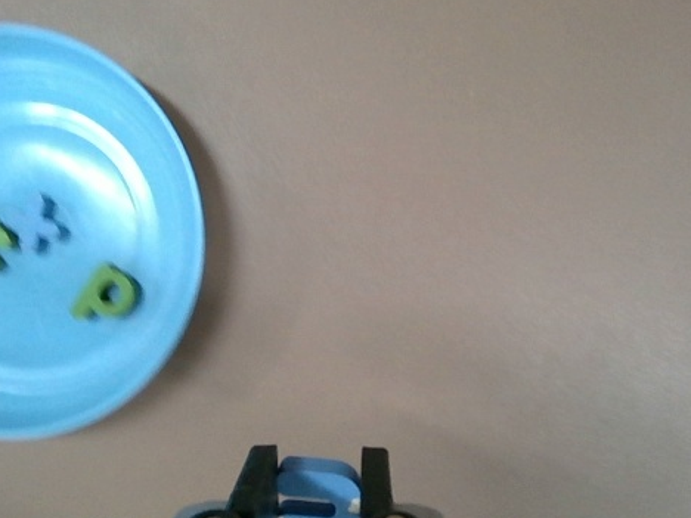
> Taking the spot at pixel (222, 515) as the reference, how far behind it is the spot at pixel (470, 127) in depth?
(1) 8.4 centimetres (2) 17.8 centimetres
2
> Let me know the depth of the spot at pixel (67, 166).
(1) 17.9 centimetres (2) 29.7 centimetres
2
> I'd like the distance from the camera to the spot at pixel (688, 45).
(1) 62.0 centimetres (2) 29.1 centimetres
2
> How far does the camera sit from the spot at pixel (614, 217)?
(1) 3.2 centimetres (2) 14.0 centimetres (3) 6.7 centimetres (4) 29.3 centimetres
4
